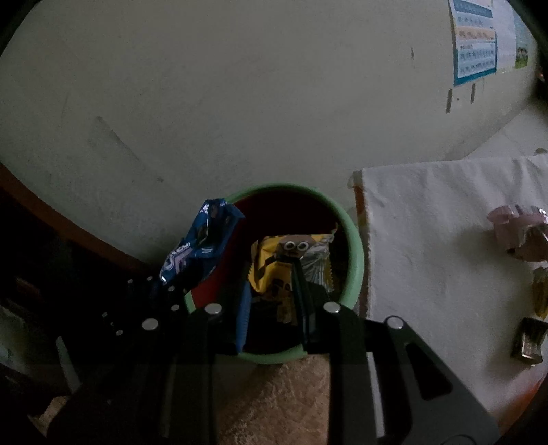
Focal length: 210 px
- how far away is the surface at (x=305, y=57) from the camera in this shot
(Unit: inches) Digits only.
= 10.5
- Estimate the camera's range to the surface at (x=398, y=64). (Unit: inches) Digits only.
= 11.5
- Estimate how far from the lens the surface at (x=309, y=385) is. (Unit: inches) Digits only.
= 6.7
